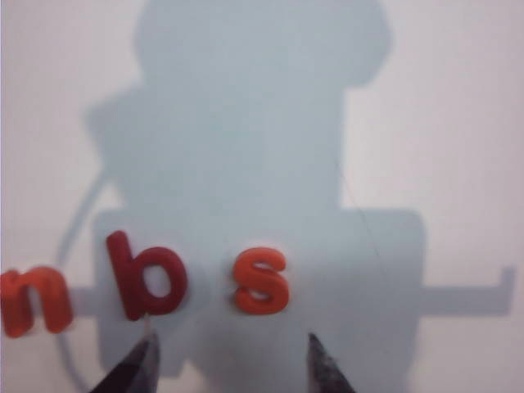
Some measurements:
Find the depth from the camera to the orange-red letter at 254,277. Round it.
Roughly 0.13 m.

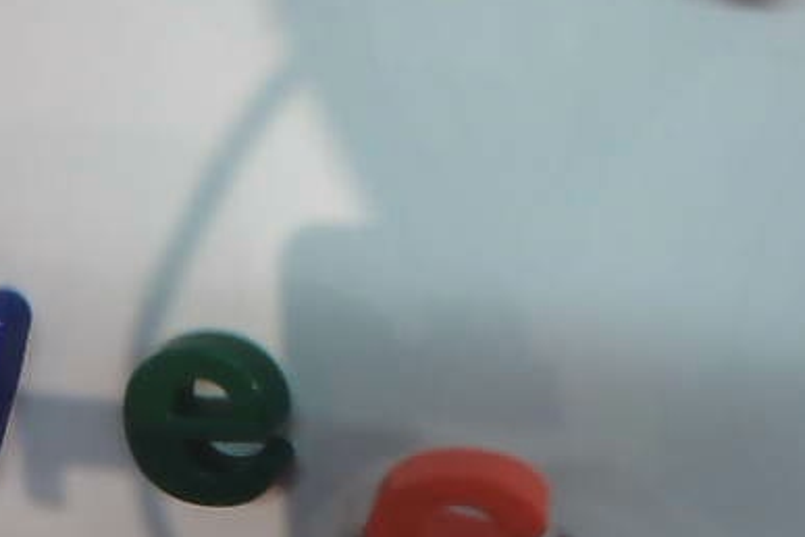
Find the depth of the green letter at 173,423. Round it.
Roughly 0.13 m.

